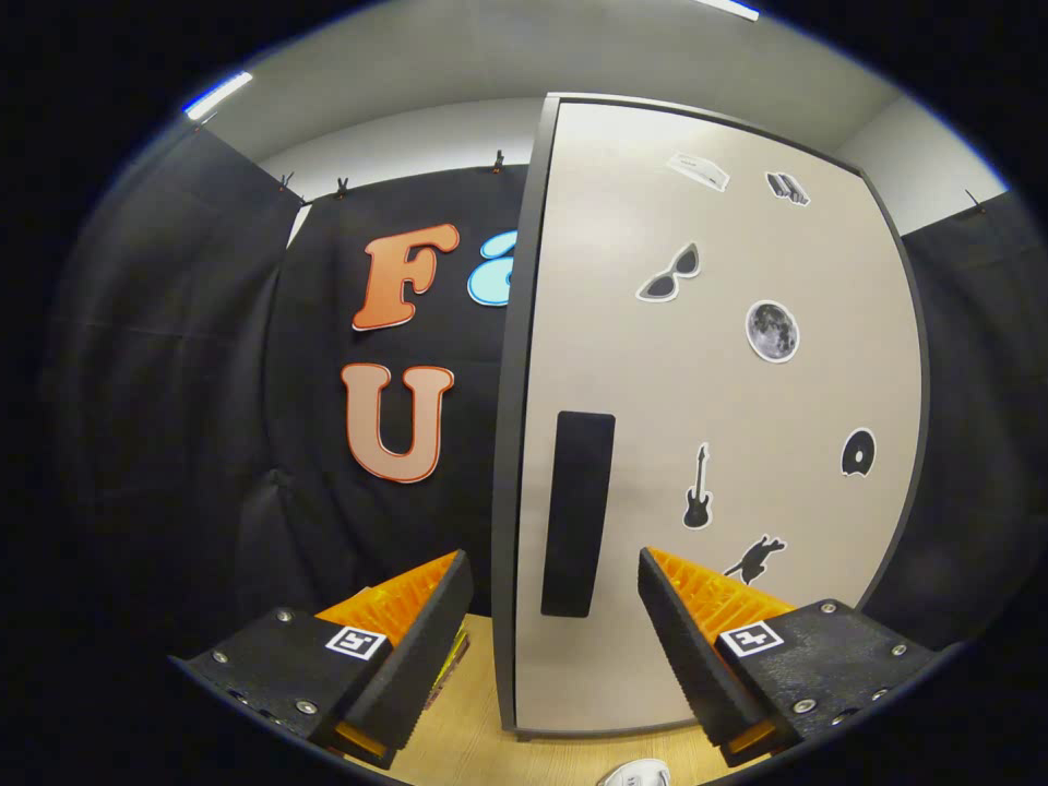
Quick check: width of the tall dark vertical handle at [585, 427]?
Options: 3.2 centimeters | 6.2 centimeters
3.2 centimeters

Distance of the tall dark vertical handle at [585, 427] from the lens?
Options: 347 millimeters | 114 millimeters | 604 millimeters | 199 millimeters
199 millimeters

